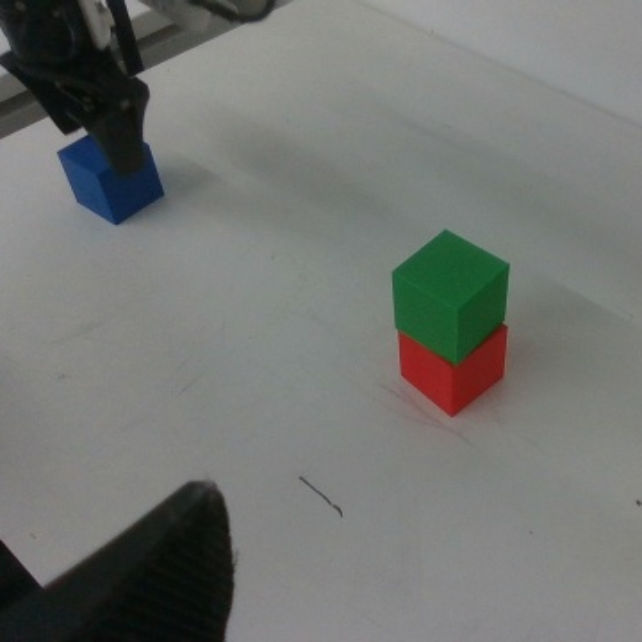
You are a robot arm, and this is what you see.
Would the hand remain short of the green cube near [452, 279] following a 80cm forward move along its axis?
no
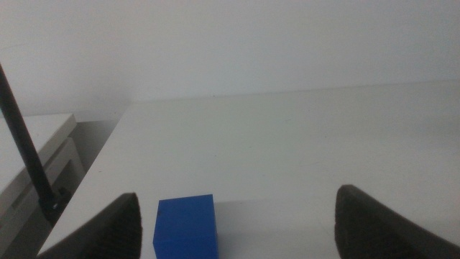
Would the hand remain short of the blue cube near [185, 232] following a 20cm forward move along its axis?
no
